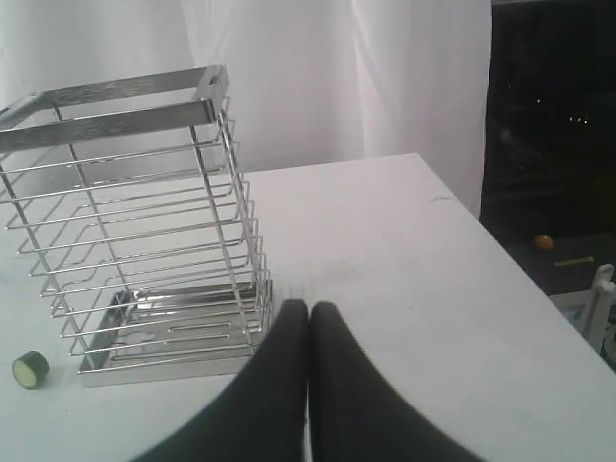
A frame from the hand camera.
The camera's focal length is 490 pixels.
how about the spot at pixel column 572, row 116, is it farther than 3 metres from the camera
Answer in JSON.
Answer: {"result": false}
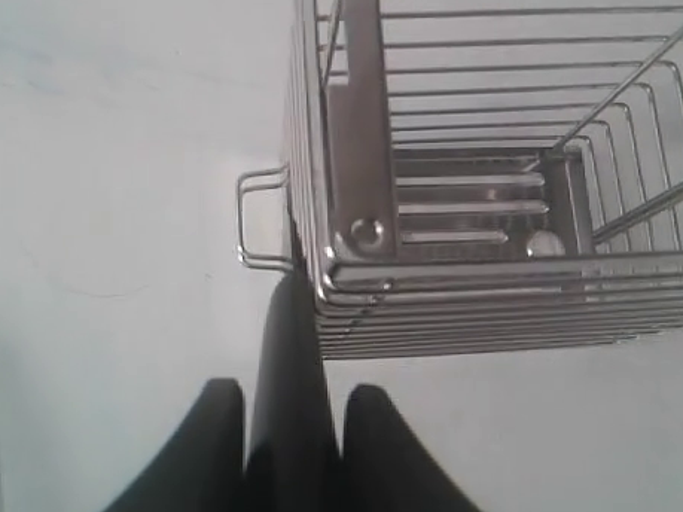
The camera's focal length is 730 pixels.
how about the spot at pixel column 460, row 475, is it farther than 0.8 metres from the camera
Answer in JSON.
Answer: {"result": false}
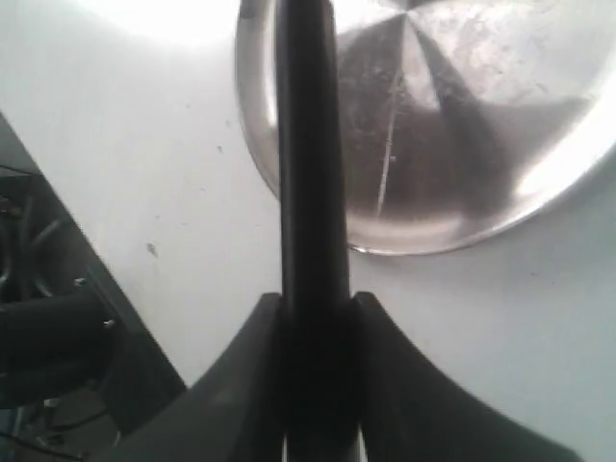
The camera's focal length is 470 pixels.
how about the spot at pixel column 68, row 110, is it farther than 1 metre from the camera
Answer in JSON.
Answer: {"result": false}
